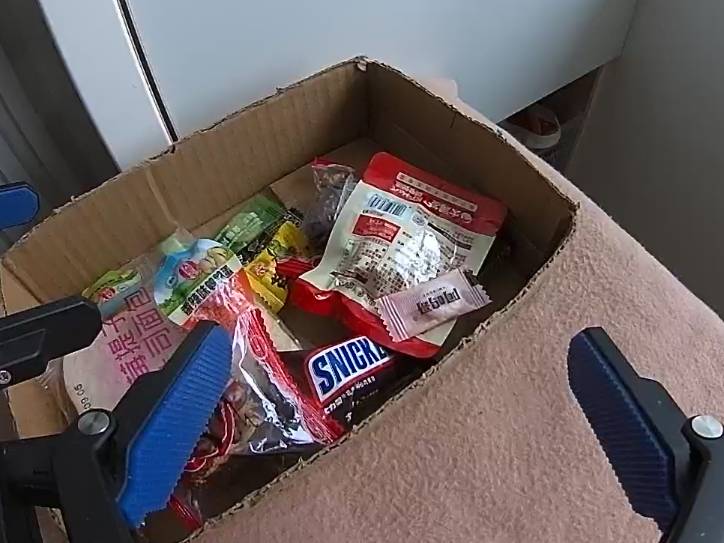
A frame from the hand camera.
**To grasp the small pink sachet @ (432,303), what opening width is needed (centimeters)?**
2.1

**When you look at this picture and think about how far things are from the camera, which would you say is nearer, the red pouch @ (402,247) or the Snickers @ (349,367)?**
Snickers

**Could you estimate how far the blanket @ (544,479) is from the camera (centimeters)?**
17.7

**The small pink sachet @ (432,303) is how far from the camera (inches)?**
7.9

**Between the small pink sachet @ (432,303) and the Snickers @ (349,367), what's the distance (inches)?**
2.0

